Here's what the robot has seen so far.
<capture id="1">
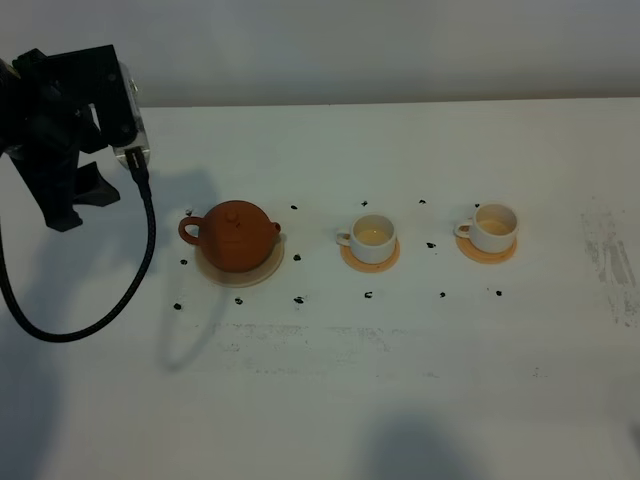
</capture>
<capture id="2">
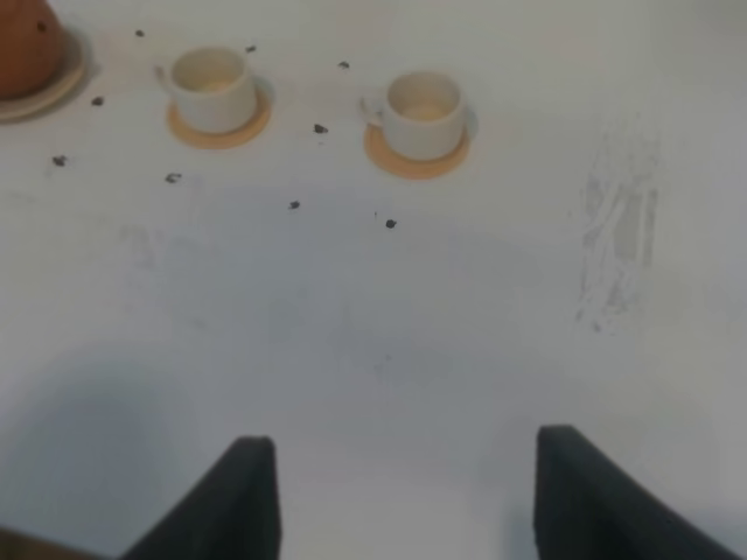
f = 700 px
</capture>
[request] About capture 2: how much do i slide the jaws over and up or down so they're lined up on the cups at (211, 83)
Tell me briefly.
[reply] 11.5 centimeters to the left and 1.5 centimeters up.
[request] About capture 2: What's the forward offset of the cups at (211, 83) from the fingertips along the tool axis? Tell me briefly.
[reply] 41.4 centimeters forward.
